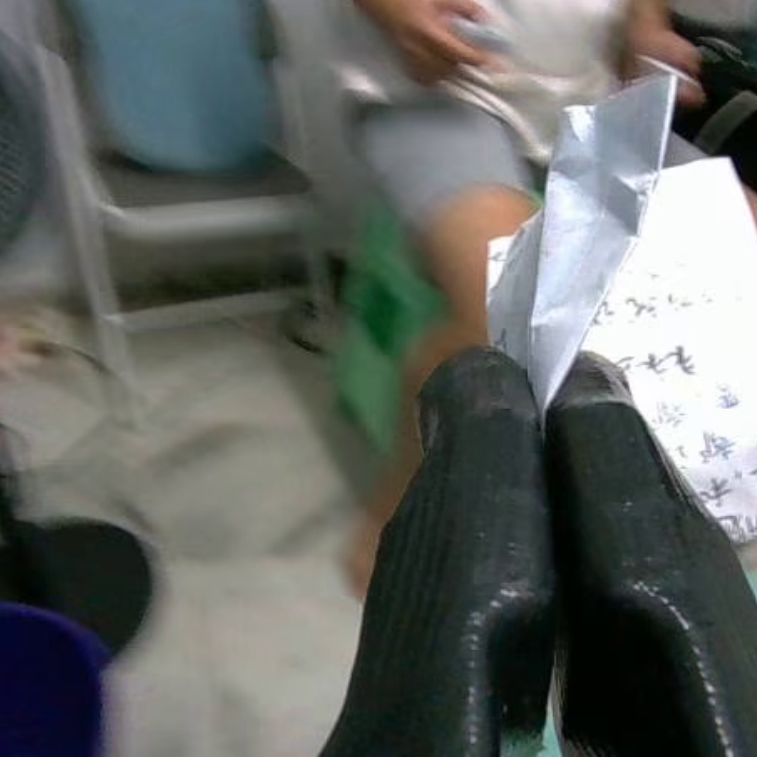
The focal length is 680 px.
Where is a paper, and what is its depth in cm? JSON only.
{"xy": [647, 275], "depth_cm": 12.2}
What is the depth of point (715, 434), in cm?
11.6
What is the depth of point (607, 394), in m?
0.08
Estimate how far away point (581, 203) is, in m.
0.10
